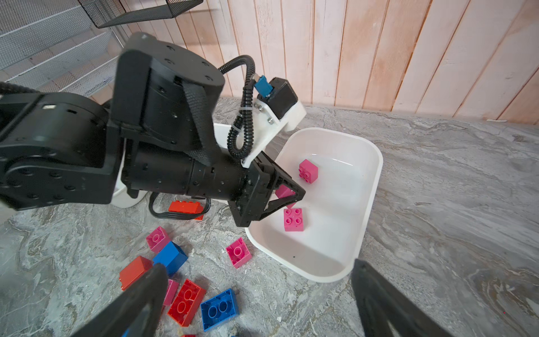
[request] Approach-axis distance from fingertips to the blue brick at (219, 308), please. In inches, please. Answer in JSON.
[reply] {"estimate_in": 3.6}
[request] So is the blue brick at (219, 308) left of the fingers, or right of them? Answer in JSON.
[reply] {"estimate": "left"}
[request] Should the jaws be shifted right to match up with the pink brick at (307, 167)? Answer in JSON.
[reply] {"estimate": true}
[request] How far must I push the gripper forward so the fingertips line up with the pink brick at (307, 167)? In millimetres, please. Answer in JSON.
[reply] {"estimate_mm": 260}
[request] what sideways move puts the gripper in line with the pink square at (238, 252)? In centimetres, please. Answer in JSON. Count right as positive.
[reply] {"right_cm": -2.6}
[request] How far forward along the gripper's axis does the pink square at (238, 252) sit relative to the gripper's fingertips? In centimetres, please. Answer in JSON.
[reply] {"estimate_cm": 16.0}
